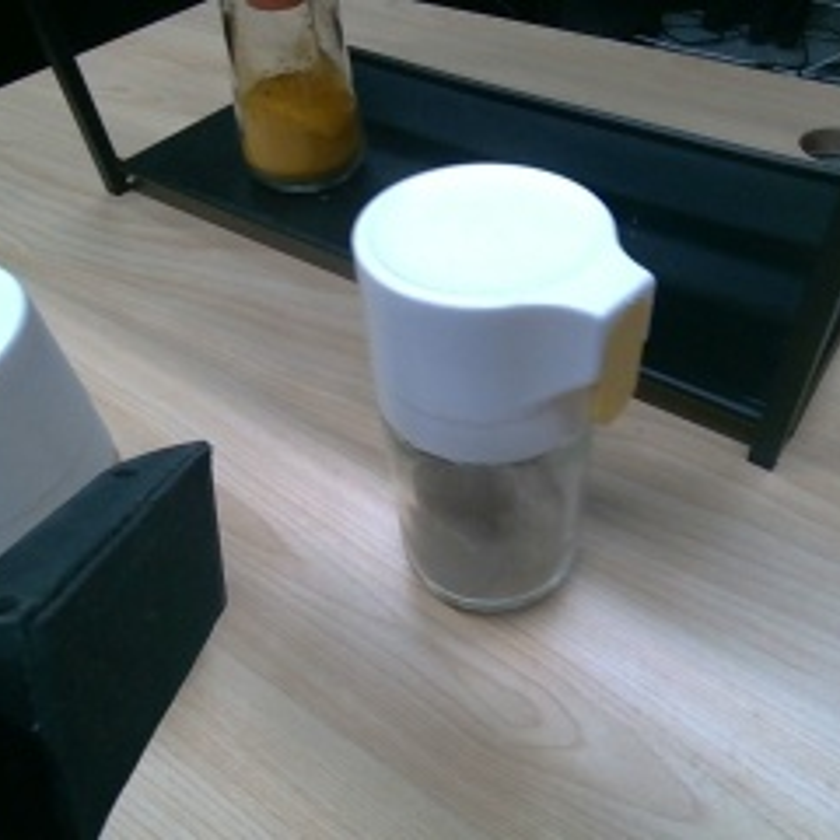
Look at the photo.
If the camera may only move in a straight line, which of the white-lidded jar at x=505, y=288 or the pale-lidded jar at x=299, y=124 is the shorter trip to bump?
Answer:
The white-lidded jar
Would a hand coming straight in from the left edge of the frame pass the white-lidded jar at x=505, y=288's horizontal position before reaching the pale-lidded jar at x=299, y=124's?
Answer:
No
